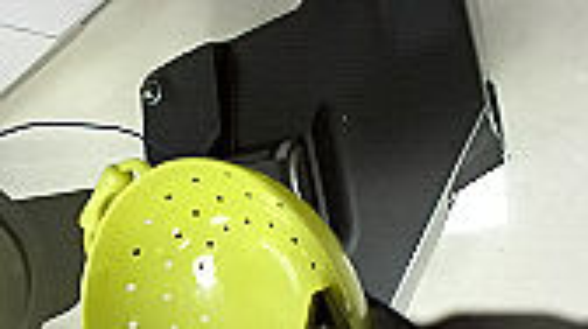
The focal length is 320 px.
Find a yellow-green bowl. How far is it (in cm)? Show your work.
Position in the image: (211, 253)
Edges: (85, 243), (337, 243)
Apparent size = 337 - 85 = 252 px
Physical size ≈ 11.8 cm
Depth = focal length × physical size / apparent size = 320 × 11.8 / 252 = 15.0 cm
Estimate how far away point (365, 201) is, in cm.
43.2
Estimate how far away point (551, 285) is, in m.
0.612
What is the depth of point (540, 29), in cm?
58.9
